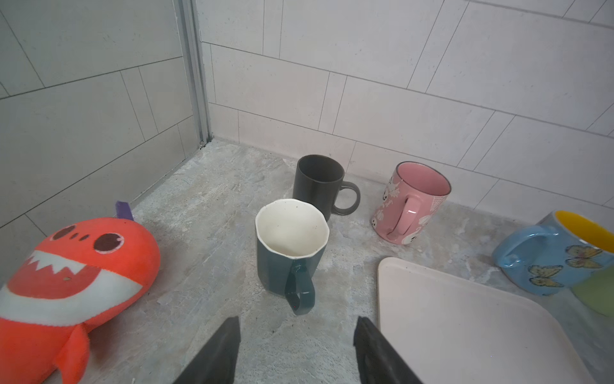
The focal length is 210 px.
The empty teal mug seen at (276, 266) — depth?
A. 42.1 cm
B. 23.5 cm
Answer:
B
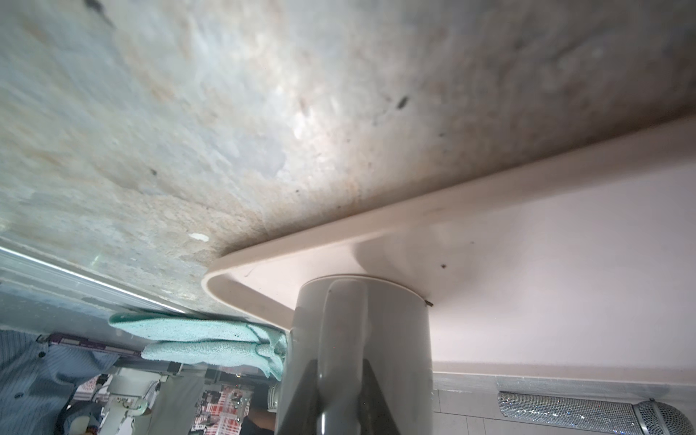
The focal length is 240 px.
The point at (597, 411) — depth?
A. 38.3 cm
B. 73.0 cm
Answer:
A
